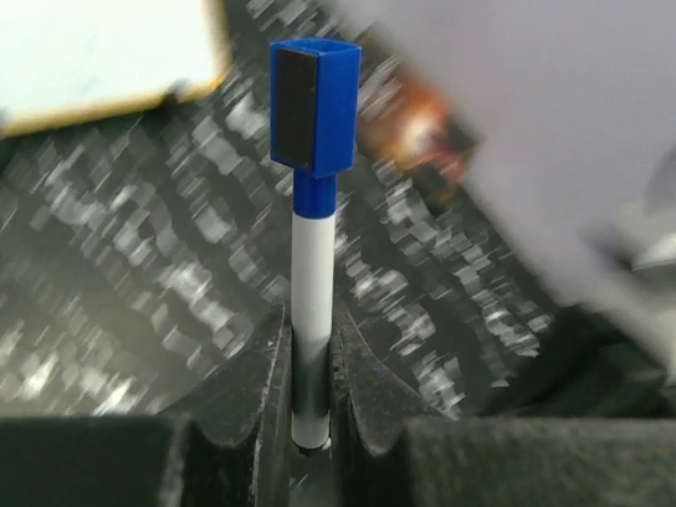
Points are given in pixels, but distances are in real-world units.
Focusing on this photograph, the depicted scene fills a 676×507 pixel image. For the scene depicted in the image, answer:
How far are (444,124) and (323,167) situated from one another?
0.609m

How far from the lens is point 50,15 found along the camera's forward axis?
36.9cm

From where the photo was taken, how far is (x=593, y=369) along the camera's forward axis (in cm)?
25.6

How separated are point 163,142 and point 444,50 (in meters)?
0.392

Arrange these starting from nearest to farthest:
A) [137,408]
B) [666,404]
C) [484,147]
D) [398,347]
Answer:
1. [666,404]
2. [137,408]
3. [398,347]
4. [484,147]

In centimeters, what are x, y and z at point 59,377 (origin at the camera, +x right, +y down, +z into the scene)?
(-18.4, 8.1, 34.5)

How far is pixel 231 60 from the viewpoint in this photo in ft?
1.764

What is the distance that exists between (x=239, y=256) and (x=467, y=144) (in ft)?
1.202

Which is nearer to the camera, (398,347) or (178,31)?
(178,31)

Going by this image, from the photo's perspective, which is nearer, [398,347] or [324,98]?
[324,98]

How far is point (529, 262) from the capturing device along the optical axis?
2.277 feet

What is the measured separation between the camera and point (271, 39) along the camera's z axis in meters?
0.581

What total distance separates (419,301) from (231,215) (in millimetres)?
214

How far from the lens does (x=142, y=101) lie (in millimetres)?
426

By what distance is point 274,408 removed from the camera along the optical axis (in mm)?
80

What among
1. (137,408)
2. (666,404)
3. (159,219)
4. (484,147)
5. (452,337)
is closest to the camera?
(666,404)

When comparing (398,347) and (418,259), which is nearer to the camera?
(398,347)

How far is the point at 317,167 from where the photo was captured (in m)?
0.098

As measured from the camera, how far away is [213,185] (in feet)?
1.538

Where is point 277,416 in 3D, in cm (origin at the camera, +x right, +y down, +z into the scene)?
(-0.9, 2.4, 7.9)

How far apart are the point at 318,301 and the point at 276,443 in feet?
0.140

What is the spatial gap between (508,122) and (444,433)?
0.693 meters

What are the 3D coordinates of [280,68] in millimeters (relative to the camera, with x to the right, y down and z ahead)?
(-10, -33, 94)
